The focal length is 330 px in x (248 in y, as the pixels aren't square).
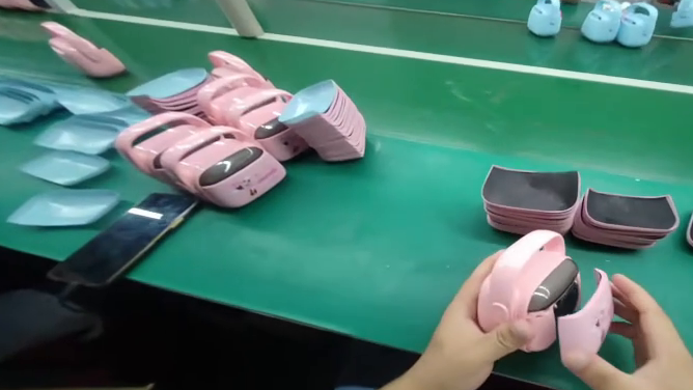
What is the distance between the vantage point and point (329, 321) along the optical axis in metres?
0.37

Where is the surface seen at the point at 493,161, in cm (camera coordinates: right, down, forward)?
(22.7, -7.3, 48.2)

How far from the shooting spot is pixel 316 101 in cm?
50.4

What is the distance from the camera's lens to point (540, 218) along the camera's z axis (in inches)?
12.18

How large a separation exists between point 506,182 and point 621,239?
0.16 m

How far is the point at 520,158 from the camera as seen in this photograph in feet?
1.56

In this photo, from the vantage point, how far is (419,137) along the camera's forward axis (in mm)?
571

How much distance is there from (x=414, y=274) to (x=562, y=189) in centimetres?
21.3

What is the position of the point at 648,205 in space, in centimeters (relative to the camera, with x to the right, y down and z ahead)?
(35.9, 1.6, 30.3)

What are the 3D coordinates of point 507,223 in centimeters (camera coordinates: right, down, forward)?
(18.1, 4.4, 34.5)

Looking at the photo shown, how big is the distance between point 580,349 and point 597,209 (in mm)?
218

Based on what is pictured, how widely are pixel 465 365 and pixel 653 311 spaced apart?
161mm

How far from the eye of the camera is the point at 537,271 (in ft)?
0.78

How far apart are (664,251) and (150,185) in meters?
0.72

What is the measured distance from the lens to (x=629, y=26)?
2.171ft

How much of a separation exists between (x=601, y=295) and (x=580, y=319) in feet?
0.14

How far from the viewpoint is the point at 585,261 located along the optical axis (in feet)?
1.05

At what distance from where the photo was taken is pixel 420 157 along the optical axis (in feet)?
1.75
